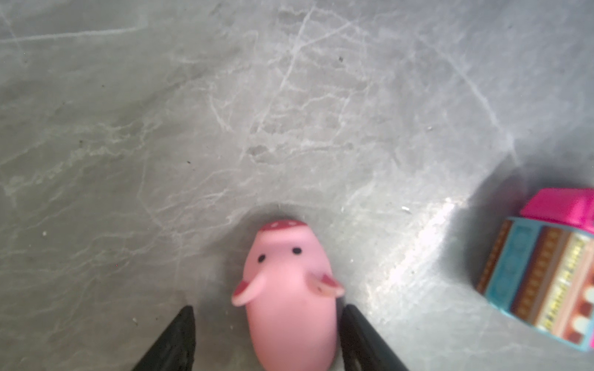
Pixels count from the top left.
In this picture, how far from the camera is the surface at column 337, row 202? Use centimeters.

about 10.0 centimeters

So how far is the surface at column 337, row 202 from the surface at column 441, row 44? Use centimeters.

about 6.8 centimeters

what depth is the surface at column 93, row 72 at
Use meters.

about 0.094 meters

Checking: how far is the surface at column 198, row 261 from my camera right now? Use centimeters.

about 9.8 centimeters

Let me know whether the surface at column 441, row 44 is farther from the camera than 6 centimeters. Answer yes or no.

yes

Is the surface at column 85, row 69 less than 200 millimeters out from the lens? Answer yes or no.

yes

